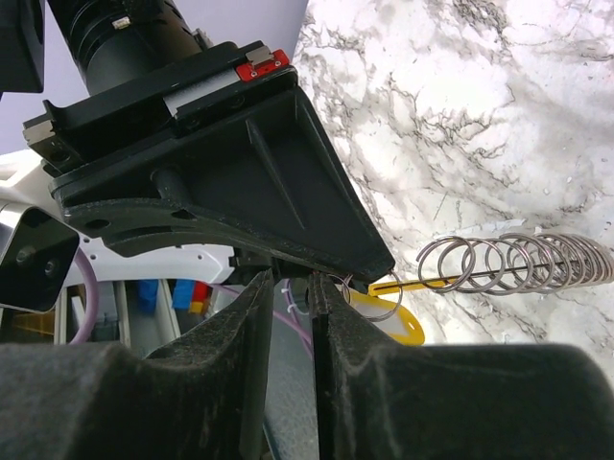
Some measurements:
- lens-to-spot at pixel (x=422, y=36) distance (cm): 38
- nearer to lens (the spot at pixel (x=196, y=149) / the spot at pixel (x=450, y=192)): spot at pixel (x=196, y=149)
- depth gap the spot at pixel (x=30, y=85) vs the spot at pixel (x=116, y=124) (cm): 4
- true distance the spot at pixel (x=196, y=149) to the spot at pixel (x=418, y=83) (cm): 32
